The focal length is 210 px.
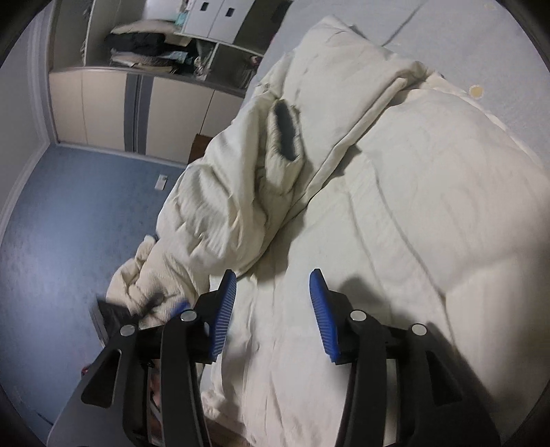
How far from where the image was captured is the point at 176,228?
22.8cm

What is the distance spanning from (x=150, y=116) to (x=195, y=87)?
50.4 cm

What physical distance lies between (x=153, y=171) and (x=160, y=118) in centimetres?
56.1

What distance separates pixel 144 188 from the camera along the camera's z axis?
170.4 cm

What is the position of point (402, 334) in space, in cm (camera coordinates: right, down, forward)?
(5.3, 4.5, 6.6)

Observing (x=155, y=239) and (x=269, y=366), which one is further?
(x=155, y=239)

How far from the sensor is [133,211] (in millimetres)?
1560

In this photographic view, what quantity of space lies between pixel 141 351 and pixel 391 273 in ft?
0.399

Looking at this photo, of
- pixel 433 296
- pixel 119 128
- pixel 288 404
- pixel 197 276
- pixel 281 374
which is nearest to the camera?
pixel 433 296

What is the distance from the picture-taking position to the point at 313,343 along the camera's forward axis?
14.0 cm

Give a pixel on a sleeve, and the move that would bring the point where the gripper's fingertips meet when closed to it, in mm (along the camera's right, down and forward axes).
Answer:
(220, 206), offset (-59, -55, 95)

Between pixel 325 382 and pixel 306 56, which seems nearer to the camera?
pixel 325 382

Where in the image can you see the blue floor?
(69, 224)

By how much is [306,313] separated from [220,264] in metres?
0.116

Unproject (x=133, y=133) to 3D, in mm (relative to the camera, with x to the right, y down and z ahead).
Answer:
(-1322, -855, 1546)

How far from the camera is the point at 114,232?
4.582 ft

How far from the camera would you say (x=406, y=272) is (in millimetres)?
87

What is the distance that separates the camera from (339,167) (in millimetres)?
177

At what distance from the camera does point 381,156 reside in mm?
122
